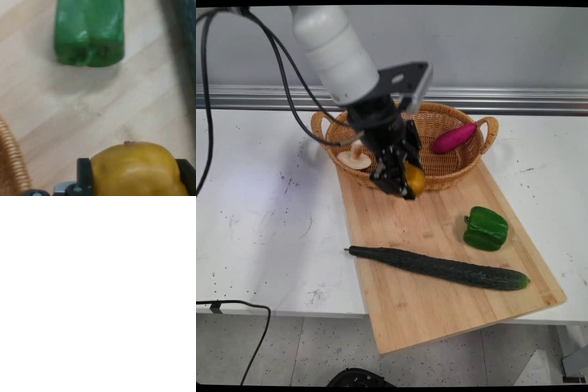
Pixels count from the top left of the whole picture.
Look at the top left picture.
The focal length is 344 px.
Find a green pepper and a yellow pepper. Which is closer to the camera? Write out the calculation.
Green pepper: pixel (89, 19), depth ≈ 28.5 cm
Yellow pepper: pixel (140, 182), depth ≈ 14.6 cm
Depths: 14.6 < 28.5
Answer: yellow pepper
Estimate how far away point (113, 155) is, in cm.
16.1
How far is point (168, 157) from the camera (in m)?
0.160
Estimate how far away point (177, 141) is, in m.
0.326
